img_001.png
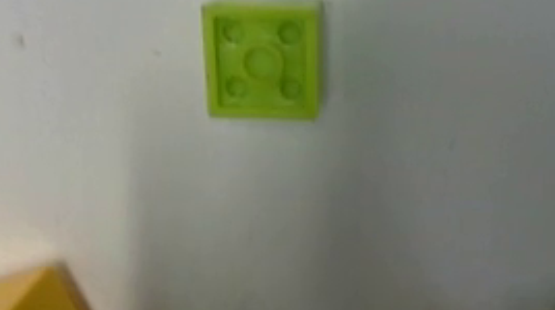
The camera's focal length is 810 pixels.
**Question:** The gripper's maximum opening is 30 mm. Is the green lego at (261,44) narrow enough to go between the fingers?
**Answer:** Yes

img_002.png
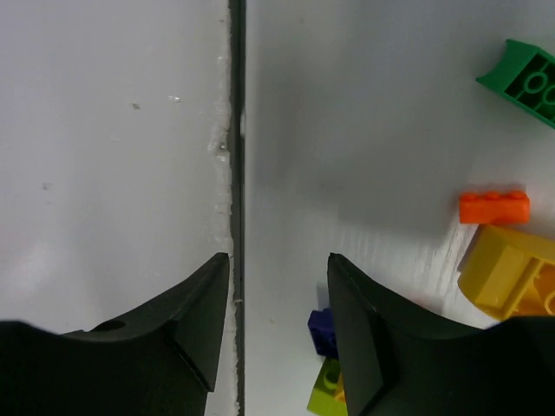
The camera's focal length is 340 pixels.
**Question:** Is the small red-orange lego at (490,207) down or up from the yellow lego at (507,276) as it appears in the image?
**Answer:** Up

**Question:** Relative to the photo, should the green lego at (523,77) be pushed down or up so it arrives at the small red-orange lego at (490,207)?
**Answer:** Down

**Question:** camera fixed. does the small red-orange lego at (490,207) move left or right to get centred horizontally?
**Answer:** Left

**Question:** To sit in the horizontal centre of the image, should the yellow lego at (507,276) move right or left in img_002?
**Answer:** Left

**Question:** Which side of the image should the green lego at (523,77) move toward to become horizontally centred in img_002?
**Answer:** Left

